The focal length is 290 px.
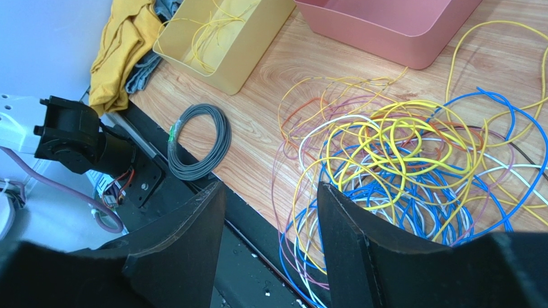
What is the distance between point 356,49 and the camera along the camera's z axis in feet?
1.21

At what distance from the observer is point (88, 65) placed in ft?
2.22

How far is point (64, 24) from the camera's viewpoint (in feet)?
2.00

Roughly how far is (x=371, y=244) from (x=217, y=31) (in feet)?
1.73

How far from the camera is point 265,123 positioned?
0.40 meters

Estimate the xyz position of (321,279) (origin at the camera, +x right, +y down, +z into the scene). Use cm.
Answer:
(4.8, 12.8, 29.7)

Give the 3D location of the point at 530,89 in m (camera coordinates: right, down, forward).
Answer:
(0.233, -0.058, 0.265)

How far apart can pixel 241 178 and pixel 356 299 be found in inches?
12.36

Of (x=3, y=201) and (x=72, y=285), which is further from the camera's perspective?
(x=3, y=201)

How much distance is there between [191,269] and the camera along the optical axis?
90mm

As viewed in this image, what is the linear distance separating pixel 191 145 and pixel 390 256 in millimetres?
428

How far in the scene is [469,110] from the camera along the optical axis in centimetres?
28.3

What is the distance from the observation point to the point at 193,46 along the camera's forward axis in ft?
1.77

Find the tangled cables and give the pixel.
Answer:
(406, 157)

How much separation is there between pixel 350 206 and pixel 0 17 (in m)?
0.75

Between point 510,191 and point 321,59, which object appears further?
point 321,59

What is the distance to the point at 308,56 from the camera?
403 mm

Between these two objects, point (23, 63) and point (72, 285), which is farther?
point (23, 63)
